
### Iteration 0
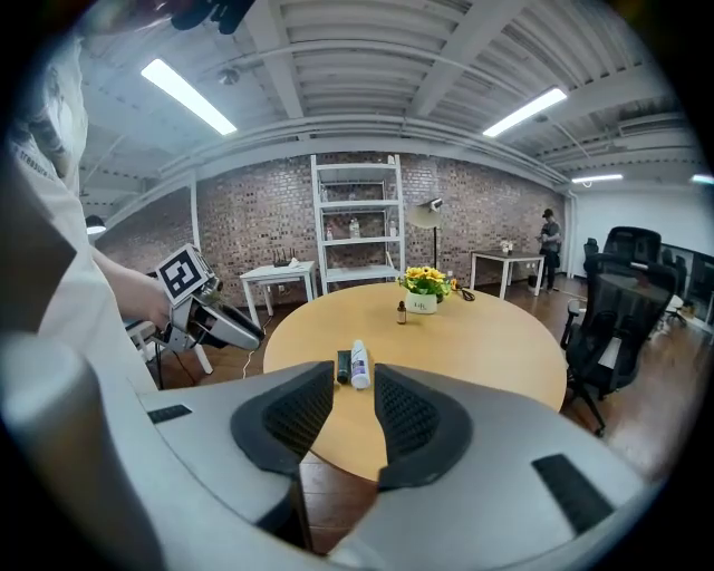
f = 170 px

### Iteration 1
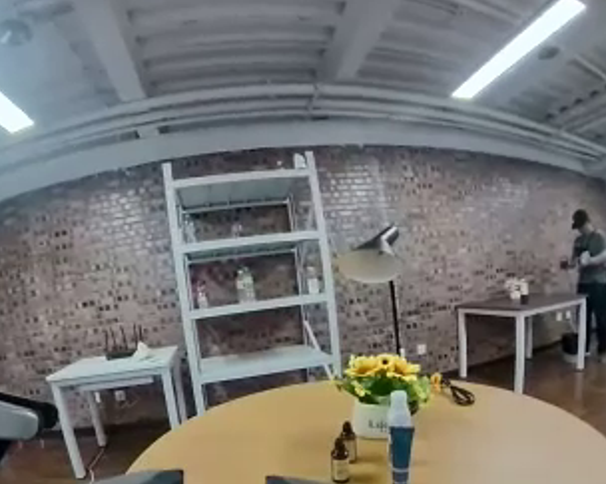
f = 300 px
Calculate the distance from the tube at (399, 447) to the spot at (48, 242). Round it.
~10 ft
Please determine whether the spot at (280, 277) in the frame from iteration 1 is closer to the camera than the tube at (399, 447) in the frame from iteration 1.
no
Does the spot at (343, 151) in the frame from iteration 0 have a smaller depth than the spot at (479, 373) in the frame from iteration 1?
yes
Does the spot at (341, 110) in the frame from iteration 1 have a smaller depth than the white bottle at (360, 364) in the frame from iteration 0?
no
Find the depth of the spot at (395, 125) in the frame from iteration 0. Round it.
~6 ft
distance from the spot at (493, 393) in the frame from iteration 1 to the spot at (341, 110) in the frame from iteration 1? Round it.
~9 ft
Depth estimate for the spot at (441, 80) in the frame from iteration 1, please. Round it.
~10 ft
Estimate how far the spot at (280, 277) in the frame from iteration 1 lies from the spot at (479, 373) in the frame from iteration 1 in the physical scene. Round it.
~8 ft
